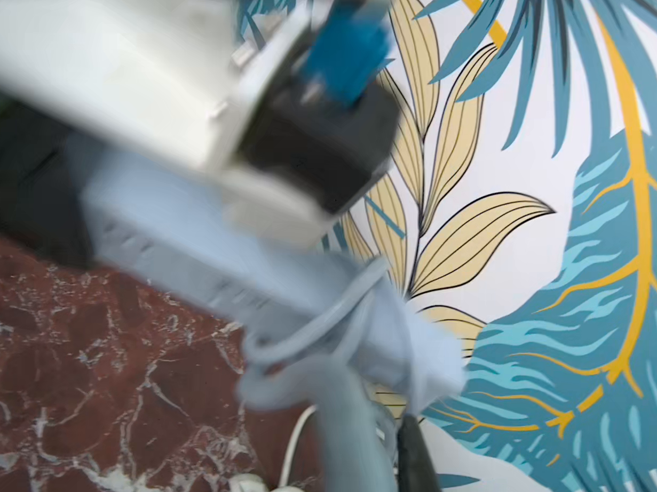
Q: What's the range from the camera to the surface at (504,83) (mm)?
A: about 397 millimeters
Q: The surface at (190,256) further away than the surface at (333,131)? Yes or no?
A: yes
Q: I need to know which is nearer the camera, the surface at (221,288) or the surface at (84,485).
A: the surface at (221,288)
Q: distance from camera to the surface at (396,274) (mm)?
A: about 537 millimeters
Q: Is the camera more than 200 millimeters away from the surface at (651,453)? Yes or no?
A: yes
